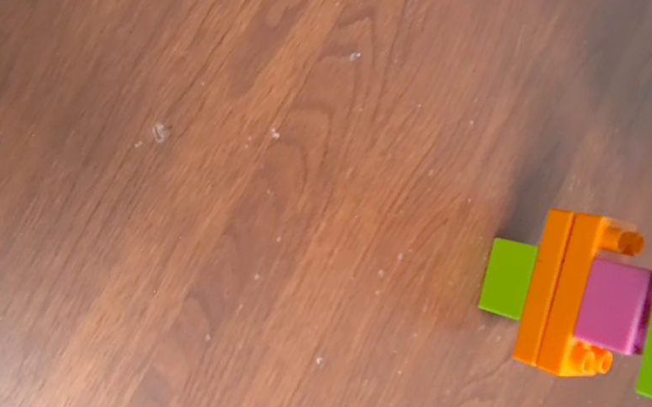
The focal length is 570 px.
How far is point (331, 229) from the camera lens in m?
0.228

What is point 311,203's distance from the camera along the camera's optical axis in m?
0.219

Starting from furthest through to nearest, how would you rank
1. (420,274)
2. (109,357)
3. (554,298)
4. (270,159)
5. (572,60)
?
(572,60)
(554,298)
(420,274)
(270,159)
(109,357)

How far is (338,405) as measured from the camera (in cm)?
24.7

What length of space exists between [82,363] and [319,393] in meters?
0.106

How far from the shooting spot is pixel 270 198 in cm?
20.5

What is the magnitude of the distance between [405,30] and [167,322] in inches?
5.42

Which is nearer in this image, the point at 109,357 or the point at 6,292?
the point at 6,292

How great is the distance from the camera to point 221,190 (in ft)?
0.620

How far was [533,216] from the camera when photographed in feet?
1.056

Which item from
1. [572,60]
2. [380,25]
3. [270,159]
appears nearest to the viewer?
[270,159]

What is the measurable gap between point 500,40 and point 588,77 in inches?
2.89

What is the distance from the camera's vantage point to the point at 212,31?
177 millimetres

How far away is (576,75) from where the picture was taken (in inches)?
12.79

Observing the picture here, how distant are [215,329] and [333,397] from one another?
70 mm

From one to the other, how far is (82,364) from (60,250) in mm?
35

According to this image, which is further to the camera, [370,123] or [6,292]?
[370,123]

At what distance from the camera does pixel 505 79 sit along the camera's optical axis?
11.31 inches

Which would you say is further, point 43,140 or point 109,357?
point 109,357

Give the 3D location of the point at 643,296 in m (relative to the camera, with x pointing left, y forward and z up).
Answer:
(-0.119, 0.282, -0.036)

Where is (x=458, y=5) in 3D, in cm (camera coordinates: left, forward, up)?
(-4.8, 25.9, 7.3)

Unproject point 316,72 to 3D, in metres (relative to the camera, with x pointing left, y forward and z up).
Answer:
(0.005, 0.211, 0.042)

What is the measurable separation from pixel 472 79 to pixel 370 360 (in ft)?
0.388
